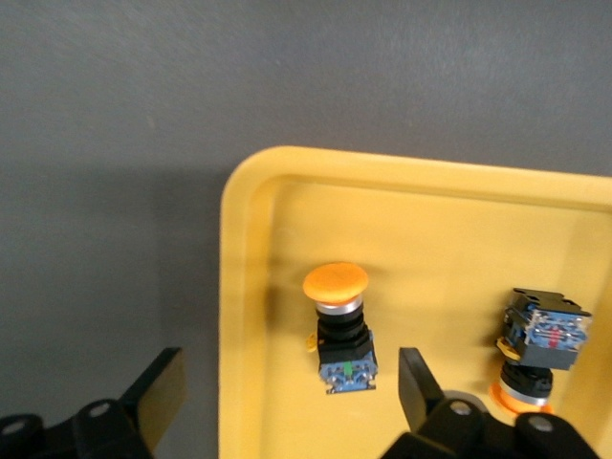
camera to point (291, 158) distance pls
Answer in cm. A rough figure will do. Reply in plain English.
Somewhere near 20 centimeters.
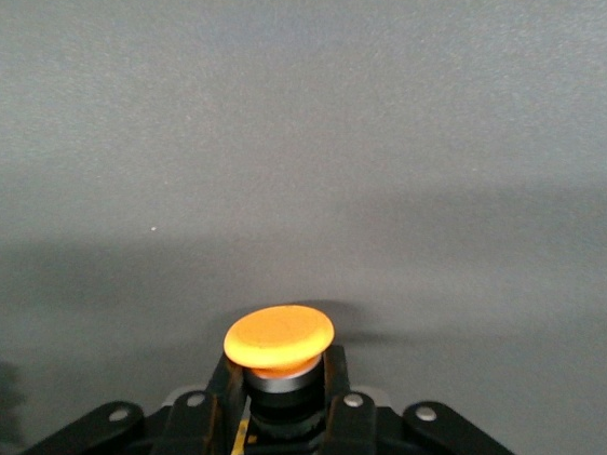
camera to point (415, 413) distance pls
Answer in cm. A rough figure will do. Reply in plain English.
Somewhere near 11 centimeters.
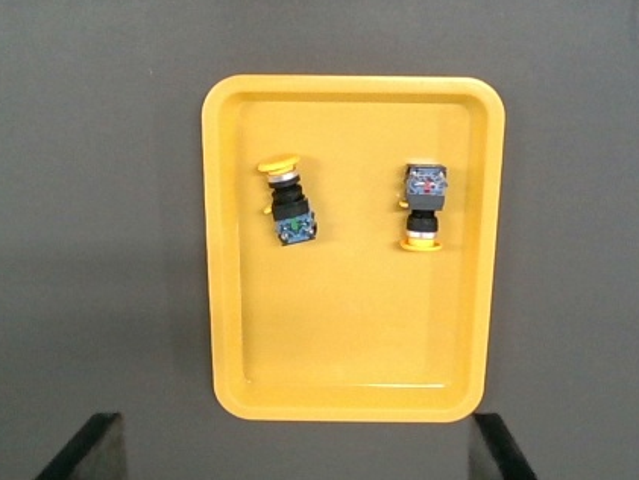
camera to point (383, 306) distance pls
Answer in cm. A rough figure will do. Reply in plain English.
Somewhere near 58 centimeters.
